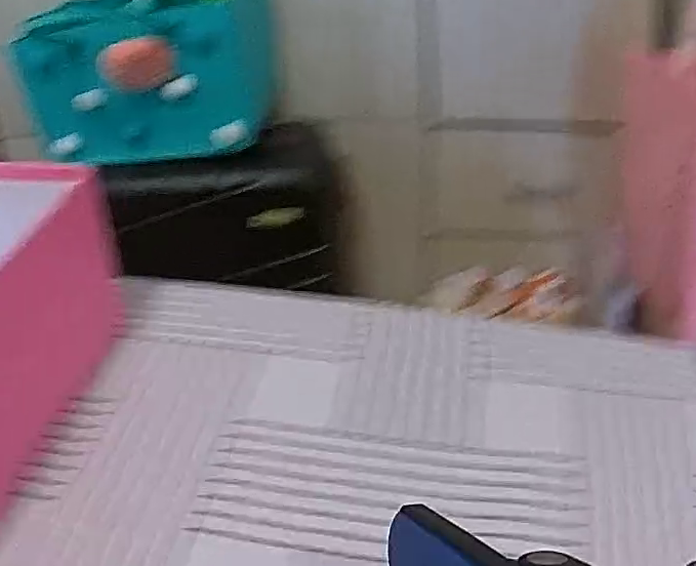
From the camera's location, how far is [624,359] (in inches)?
17.66

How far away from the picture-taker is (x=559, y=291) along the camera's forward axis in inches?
48.13

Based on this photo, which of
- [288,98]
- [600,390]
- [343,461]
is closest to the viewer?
[343,461]

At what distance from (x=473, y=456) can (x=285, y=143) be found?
28.29 inches

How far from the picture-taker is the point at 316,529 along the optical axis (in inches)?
13.31

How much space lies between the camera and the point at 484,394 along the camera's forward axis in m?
0.42

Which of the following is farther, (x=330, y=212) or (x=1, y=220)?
(x=330, y=212)

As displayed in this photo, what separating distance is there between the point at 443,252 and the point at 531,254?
149 millimetres

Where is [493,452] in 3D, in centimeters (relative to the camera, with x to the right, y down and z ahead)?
(7.7, 8.4, 38.2)

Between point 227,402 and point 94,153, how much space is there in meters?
0.67

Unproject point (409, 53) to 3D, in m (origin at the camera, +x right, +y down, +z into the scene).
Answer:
(0.099, -0.330, 1.080)

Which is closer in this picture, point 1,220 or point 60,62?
point 1,220

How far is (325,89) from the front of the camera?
1.12 meters

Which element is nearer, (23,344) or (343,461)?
(23,344)

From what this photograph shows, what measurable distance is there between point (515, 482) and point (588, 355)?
0.389 ft

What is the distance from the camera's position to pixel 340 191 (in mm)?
1057

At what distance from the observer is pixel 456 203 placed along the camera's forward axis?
120.8cm

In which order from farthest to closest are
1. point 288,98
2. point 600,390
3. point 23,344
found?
point 288,98 > point 600,390 > point 23,344

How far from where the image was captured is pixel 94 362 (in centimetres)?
41.7

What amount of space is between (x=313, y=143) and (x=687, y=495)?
776 millimetres

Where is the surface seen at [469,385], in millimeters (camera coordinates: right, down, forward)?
(70, 56, 427)

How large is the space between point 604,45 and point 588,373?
0.78 m

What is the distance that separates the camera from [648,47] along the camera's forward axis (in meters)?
1.05
